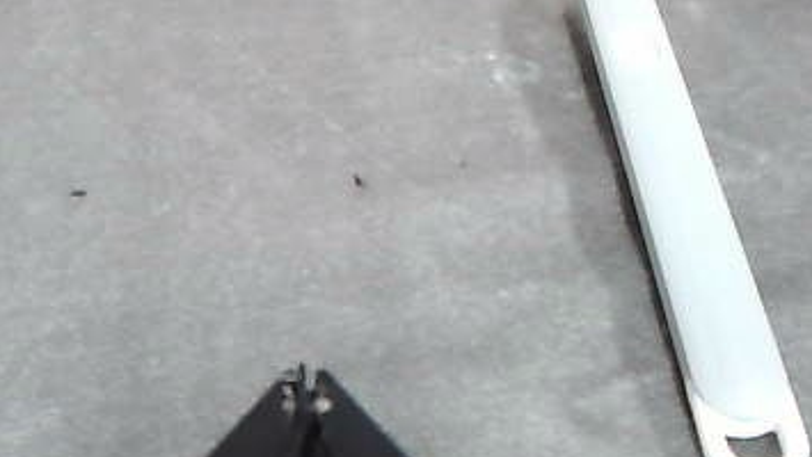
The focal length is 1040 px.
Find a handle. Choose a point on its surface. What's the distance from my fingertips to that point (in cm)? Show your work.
Where the fingertips would meet: at (305, 407), depth ≈ 13.3 cm
Handle: at (737, 389), depth ≈ 21.1 cm
Forward = object depth - fingertip depth = 21.1 - 13.3 = 7.8 cm
Right of the fingertips ≈ 8.8 cm
Down from the fingertips ≈ 1.2 cm
Total distance = √(forward² + right² + down²) = √(7.8² + 8.8² + 1.2²) = 11.8 cm
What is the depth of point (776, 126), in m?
0.29
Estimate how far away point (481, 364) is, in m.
0.23
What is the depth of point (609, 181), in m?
0.27
